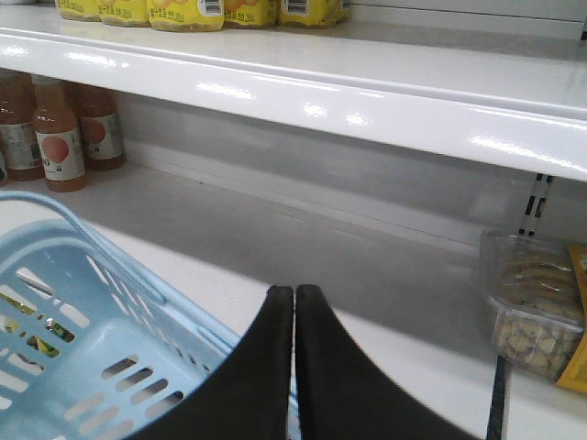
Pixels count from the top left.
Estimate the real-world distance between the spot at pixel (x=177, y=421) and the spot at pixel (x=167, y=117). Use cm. 82.0 cm.
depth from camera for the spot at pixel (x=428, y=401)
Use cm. 42.7 cm.
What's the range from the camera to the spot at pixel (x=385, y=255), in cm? 64.6 cm.
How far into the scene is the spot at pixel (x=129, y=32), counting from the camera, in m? 0.404 m.
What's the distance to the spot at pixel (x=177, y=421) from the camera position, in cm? 6.1 cm.
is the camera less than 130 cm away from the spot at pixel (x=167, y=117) Yep.
